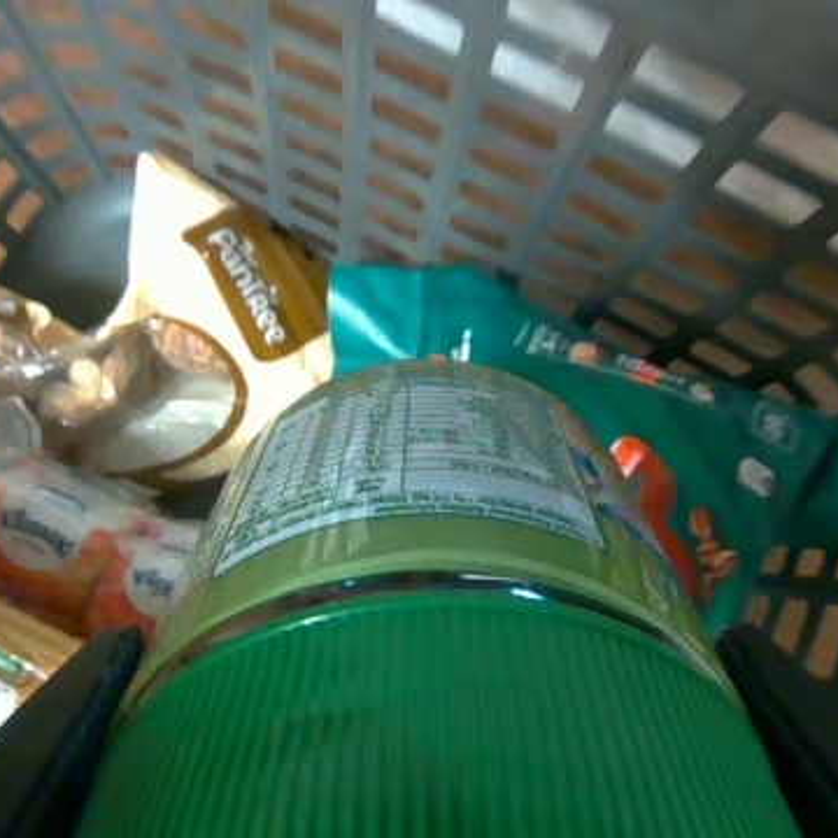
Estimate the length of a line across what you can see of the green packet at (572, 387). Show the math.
Physical span ~ 19.5 cm
Edges: (399, 268), (801, 546)
Span in pixels = sqrt((801 - 399)**2 + (546 - 268)**2) = 489 px
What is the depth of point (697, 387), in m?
0.259
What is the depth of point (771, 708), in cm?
7.5
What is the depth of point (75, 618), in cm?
28.8
